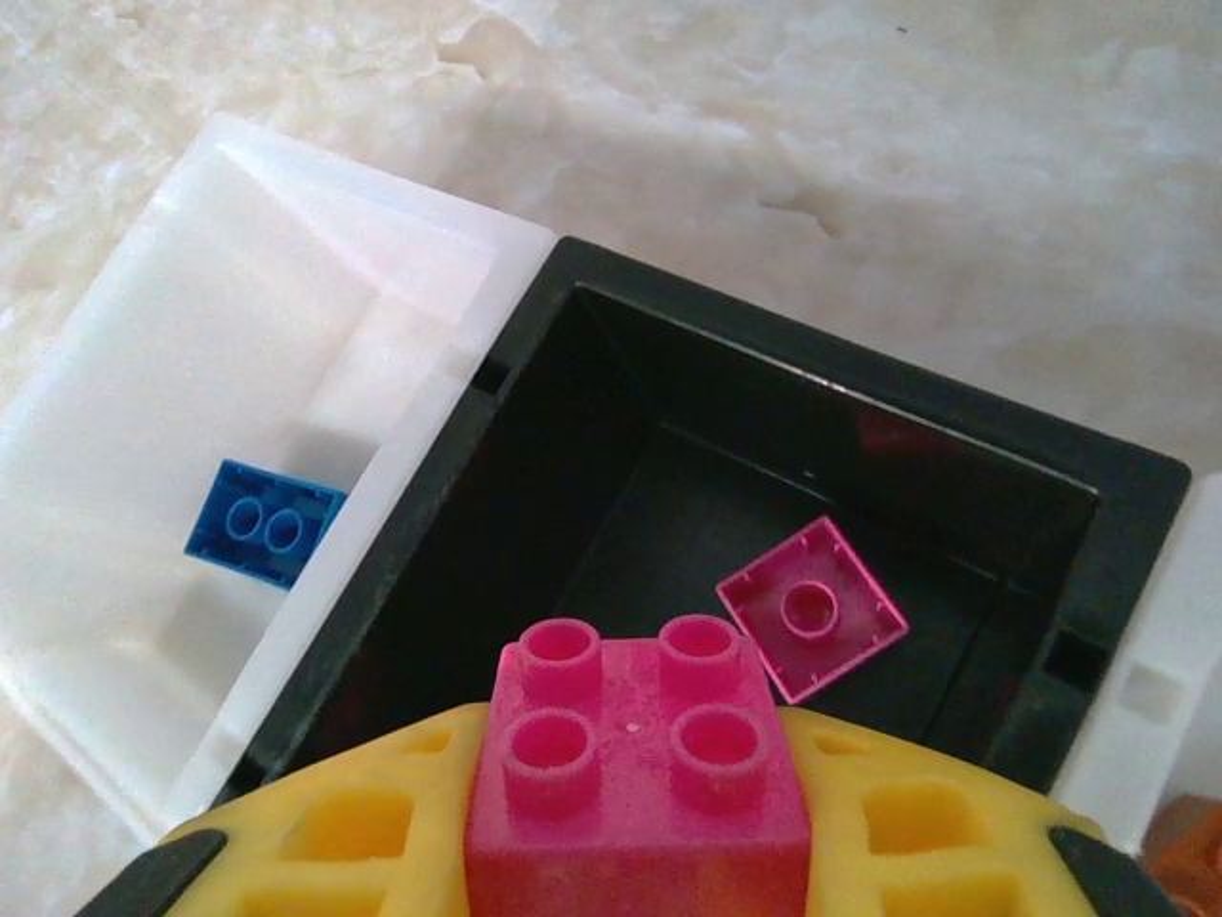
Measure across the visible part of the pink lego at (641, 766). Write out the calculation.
Real size ≈ 3.2 cm
Endpoints: (480, 766), (793, 766)
Apparent size = 793 - 480 = 313 px
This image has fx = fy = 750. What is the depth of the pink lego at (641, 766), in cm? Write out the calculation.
Depth = focal length × real size / apparent size = 750 × 3.2 / 313 = 7.7 cm
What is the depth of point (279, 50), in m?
0.334
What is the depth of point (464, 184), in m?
0.277
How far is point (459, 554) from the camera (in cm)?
15.9
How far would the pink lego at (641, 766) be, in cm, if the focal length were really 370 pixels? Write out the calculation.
Depth = focal length × real size / apparent size = 370 × 3.2 / 313 = 3.8 cm
